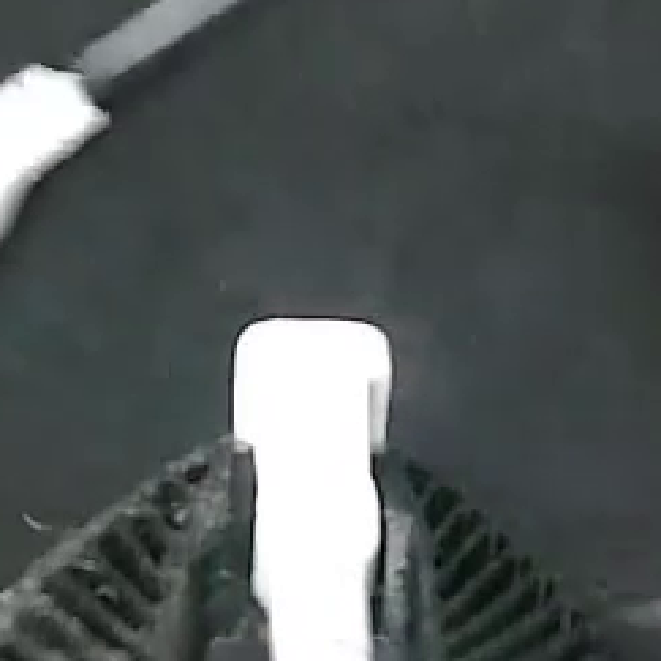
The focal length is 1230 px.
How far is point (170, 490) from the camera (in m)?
0.121
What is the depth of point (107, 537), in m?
0.113
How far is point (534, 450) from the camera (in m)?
0.207
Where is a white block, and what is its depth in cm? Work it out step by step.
Location: (311, 390)
Edge pixels: (254, 550), (379, 550)
Size in the image = 379 - 254 = 125 px
Physical size ≈ 1.3 cm
Distance = focal length * physical size / size in the image = 1230 * 1.3 / 125 = 12.8 cm
